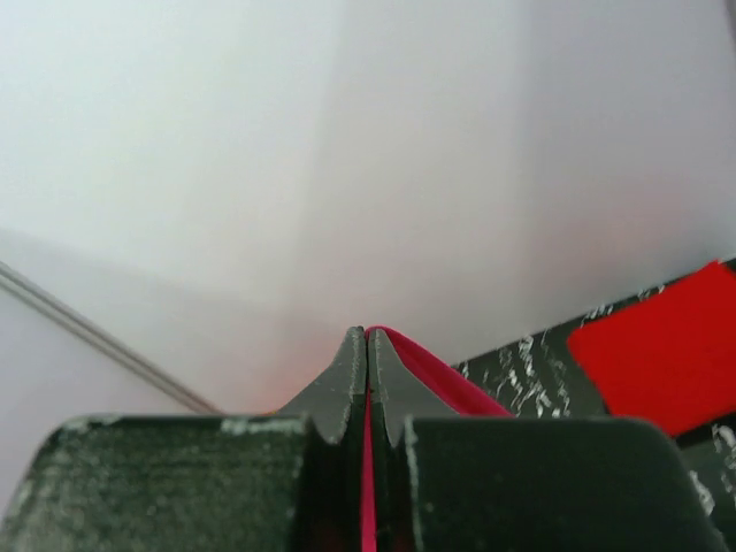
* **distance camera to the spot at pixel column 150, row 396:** 1026 millimeters
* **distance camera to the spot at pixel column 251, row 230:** 762 millimeters
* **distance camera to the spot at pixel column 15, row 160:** 704 millimeters
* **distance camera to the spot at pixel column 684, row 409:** 589 millimeters
